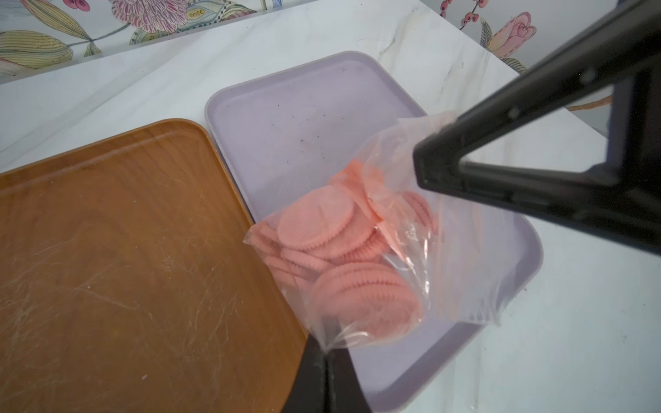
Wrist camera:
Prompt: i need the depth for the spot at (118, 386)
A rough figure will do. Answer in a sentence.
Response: In camera coordinates, the spot at (118, 386) has a depth of 0.15 m.

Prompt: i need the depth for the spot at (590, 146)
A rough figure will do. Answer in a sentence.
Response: In camera coordinates, the spot at (590, 146) has a depth of 0.30 m.

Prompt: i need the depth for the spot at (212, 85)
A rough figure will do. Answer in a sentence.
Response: In camera coordinates, the spot at (212, 85) has a depth of 0.27 m.

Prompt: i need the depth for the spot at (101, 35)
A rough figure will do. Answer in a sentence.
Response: In camera coordinates, the spot at (101, 35) has a depth of 0.29 m.

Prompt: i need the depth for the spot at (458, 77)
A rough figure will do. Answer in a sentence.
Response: In camera coordinates, the spot at (458, 77) has a depth of 0.33 m.

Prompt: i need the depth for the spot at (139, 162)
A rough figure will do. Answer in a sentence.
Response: In camera coordinates, the spot at (139, 162) has a depth of 0.21 m.

